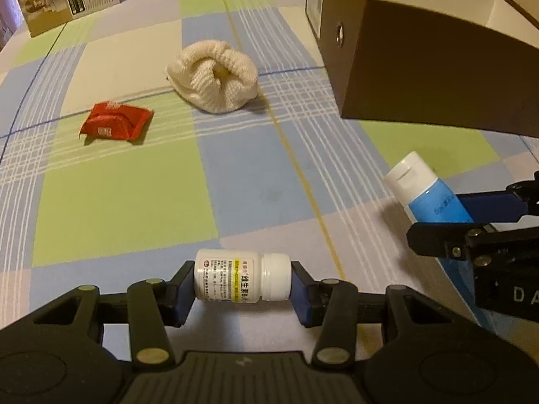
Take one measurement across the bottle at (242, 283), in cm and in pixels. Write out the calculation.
Physical span ~ 2.5 cm
Edges: (241, 302), (244, 251)
Span in pixels = sqrt((244 - 241)**2 + (302 - 251)**2) = 51 px
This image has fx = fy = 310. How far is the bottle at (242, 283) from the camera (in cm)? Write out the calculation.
Depth = focal length * physical span / span in pixels = 310 * 2.5 / 51 = 15.2 cm
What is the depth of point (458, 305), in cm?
16.7
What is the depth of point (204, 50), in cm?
24.0
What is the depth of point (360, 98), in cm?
24.8
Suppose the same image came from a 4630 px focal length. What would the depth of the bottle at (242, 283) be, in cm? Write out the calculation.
Depth = focal length * physical span / span in pixels = 4630 * 2.5 / 51 = 227.0 cm
